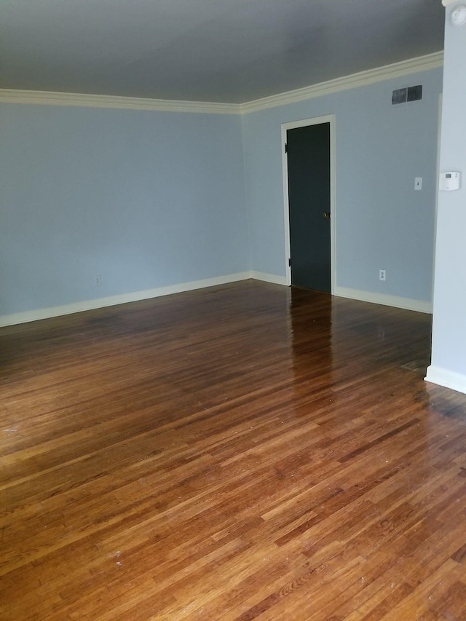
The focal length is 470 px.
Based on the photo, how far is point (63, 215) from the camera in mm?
5488

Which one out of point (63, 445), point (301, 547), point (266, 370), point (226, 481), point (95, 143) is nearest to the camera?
point (301, 547)

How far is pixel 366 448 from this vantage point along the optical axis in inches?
101

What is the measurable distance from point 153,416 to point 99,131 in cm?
391

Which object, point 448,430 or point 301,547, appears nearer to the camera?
point 301,547

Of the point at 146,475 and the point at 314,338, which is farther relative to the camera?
the point at 314,338

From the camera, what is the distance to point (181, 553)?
1909 millimetres

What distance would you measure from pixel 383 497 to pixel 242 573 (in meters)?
0.76

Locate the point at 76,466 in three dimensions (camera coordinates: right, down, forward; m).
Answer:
(-0.86, 0.86, 2.58)

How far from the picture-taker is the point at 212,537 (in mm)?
1987

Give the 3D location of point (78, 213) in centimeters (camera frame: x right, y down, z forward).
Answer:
(-184, -115, 558)

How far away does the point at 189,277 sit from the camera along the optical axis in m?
6.61

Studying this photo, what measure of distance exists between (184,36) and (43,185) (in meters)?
2.68

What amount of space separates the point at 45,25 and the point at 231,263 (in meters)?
4.25

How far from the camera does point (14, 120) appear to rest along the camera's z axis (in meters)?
5.02

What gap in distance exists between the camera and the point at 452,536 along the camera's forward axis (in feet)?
6.23

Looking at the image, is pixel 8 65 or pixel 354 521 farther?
pixel 8 65

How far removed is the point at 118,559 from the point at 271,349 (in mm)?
2447

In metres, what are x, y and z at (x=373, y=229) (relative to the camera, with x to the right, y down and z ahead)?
(1.58, -0.90, 5.24)

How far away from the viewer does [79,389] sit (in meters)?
3.57

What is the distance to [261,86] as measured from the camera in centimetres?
534

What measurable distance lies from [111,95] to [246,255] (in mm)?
2859

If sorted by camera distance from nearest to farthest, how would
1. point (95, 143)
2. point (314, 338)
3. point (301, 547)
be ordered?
point (301, 547) → point (314, 338) → point (95, 143)
